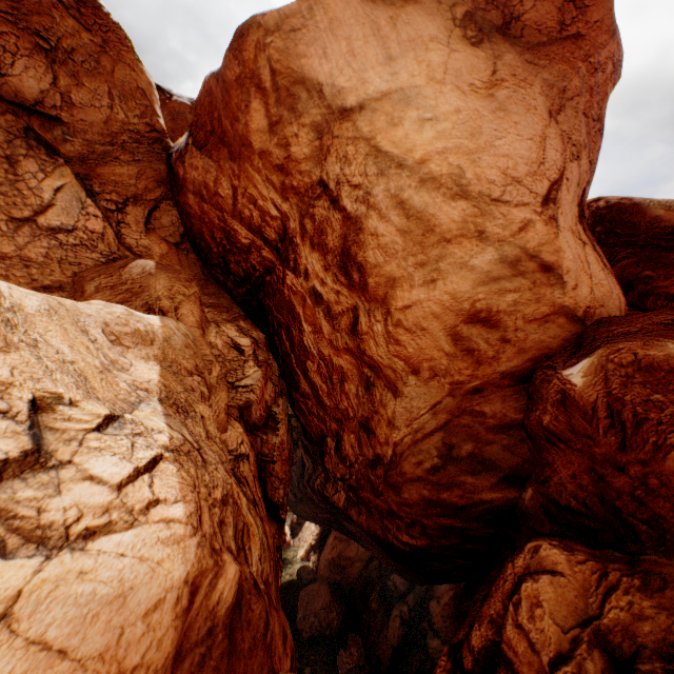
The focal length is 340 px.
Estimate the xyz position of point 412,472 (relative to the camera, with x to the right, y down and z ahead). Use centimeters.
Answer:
(275, 495, 1233)

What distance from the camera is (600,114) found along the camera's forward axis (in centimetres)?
1436

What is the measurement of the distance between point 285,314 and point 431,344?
6877 millimetres

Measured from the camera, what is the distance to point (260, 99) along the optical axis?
1166 cm

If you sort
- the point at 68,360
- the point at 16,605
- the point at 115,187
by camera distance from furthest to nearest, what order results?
the point at 115,187 → the point at 68,360 → the point at 16,605

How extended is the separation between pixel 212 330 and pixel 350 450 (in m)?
7.64

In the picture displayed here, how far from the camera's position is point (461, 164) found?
33.2 feet

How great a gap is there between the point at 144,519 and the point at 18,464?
1766 mm

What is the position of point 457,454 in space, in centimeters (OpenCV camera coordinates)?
(425, 413, 1187)

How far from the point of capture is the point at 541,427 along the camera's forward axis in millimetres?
11000

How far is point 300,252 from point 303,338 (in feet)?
11.8

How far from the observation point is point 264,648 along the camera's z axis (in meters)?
6.20

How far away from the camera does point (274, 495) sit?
1426cm

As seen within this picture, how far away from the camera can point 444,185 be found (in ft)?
32.6

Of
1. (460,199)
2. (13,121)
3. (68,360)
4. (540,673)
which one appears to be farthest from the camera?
(13,121)

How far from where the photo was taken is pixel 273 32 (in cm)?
1046

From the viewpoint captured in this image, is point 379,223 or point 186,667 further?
point 379,223

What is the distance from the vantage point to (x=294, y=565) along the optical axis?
3133 centimetres

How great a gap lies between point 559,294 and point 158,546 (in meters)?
12.5

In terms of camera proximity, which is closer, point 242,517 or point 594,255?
point 242,517

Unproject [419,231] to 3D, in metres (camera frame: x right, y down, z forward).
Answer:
(2.53, -3.23, 10.30)

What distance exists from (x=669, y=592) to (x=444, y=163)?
12.1 m

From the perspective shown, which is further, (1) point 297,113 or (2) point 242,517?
(1) point 297,113
